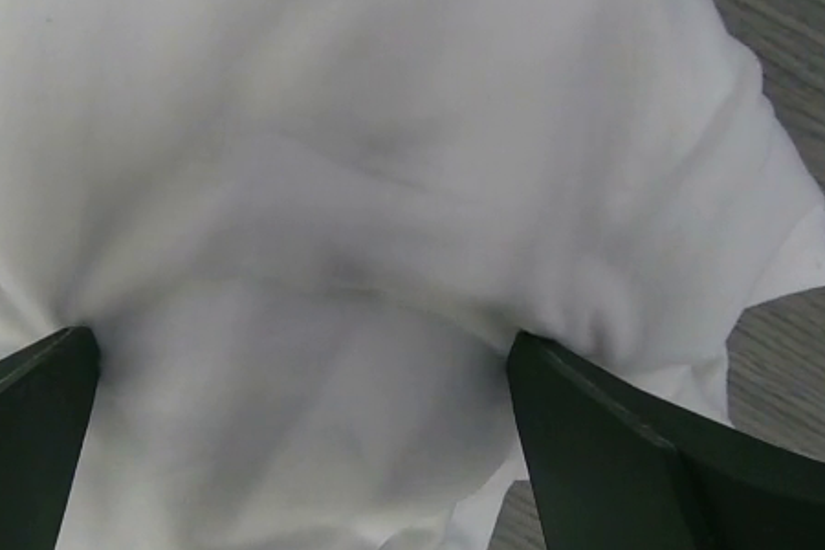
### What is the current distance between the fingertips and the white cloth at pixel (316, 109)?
5.0 cm

